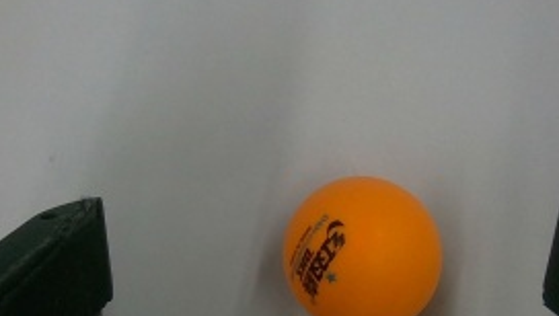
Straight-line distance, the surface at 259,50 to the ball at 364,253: 4 inches.
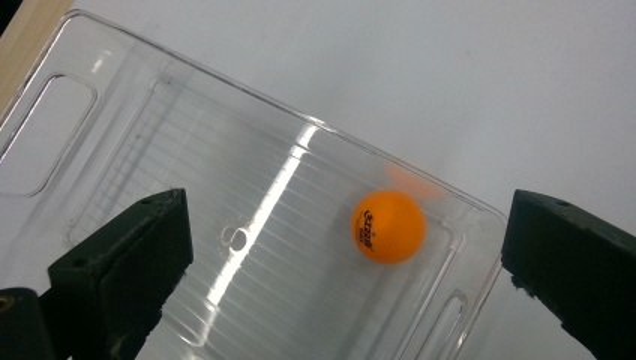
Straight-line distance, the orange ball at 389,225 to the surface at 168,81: 8 inches.
